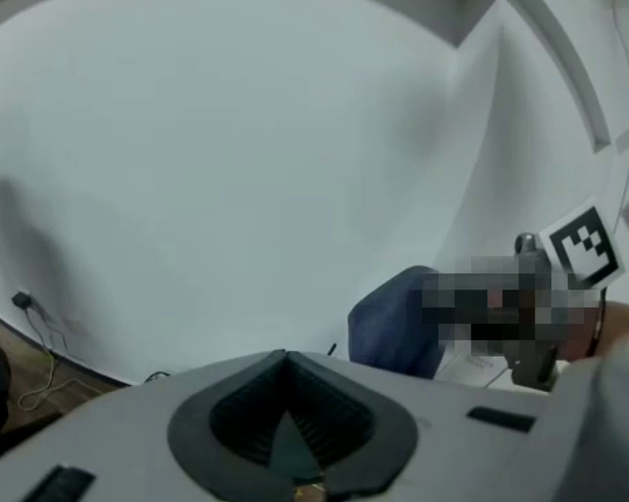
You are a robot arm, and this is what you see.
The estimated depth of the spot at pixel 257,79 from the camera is 26.9 cm.
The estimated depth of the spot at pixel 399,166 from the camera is 37.7 cm.
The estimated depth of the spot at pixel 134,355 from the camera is 46.7 cm.
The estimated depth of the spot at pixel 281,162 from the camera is 33.9 cm.
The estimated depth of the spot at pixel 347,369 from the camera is 8.8 cm.
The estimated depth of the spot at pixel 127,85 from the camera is 21.2 cm.
